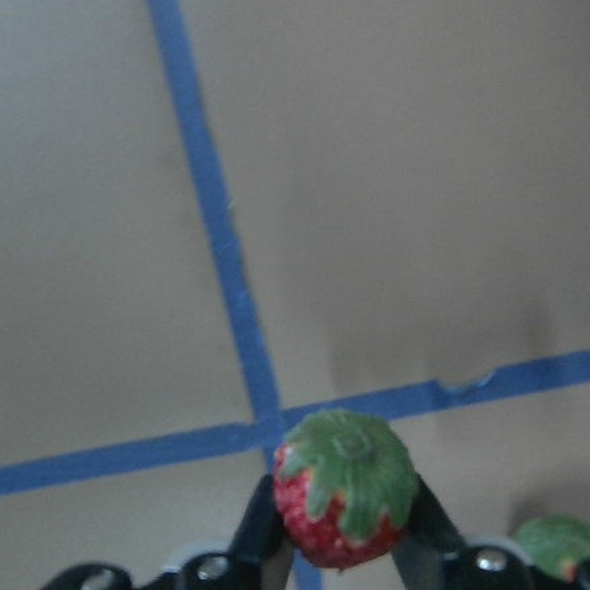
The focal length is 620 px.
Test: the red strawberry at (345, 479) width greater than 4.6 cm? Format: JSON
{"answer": false}

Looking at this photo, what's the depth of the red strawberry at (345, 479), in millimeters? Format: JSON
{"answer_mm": 125}

